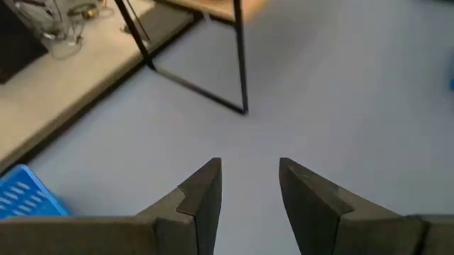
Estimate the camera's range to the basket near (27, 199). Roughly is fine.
Roughly 27 cm from the viewpoint.
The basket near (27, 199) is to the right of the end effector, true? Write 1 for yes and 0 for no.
0
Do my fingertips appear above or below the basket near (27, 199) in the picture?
The fingertips appear above the basket near (27, 199) in the picture.
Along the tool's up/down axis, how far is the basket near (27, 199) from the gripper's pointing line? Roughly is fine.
Moving 11 cm down aligns it.
